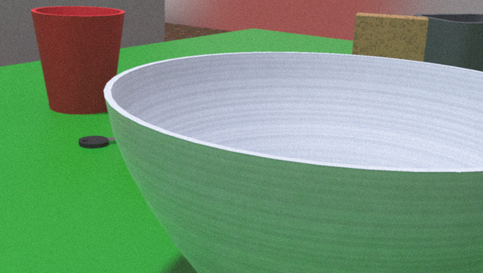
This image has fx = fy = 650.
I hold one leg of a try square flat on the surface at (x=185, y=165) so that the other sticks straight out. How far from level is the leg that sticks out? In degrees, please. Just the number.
11
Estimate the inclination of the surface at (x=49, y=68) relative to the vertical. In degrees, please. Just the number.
8
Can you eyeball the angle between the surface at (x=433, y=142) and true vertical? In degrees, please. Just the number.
26
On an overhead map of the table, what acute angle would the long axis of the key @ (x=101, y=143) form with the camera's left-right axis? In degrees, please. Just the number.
36
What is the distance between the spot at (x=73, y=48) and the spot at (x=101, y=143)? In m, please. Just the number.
0.092
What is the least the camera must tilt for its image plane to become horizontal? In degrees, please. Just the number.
73
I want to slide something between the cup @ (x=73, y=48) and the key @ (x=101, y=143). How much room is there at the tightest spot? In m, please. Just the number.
0.066
